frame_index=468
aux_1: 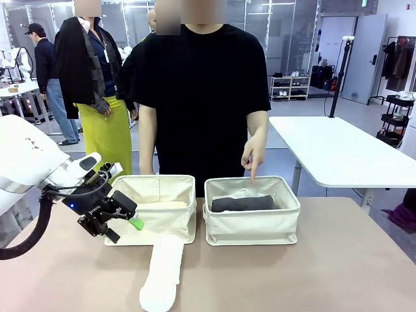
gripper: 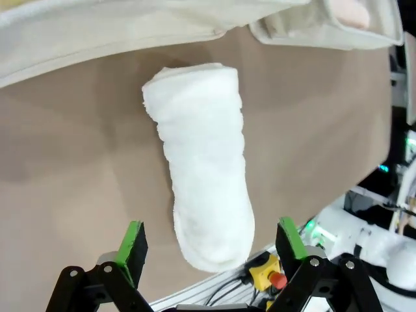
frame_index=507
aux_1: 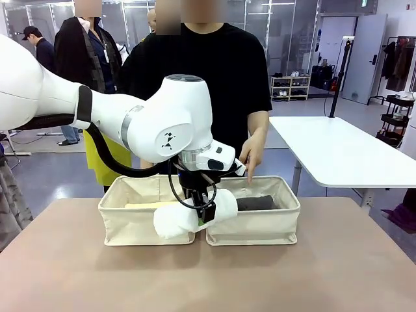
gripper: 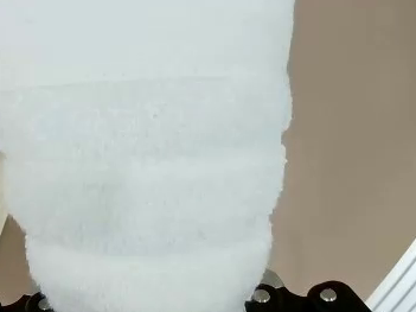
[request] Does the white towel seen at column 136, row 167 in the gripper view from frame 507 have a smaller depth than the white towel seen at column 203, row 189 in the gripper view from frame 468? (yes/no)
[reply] Yes.
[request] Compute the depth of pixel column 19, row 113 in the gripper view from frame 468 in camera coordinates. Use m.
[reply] 0.166 meters.
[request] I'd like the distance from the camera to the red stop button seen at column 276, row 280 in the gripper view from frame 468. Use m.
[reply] 0.526 meters.
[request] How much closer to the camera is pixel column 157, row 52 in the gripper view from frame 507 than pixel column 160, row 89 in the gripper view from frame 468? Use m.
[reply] 0.112 meters.
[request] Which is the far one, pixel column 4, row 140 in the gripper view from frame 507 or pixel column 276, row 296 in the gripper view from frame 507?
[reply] Pixel column 276, row 296 in the gripper view from frame 507.
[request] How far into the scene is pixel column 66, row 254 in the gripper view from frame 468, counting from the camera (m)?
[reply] 0.215 meters.
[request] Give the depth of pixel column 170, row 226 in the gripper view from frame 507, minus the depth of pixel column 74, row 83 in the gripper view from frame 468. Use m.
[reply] -0.105 meters.
